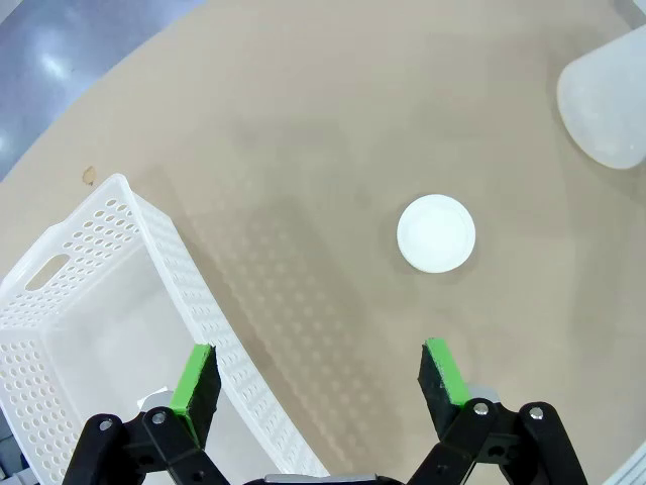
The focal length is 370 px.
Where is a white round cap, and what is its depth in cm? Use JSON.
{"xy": [436, 229], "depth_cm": 24.2}
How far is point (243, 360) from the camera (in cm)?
24.0
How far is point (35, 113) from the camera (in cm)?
133.5
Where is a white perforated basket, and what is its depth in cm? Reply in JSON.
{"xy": [104, 335], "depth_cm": 26.3}
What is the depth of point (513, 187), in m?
0.248
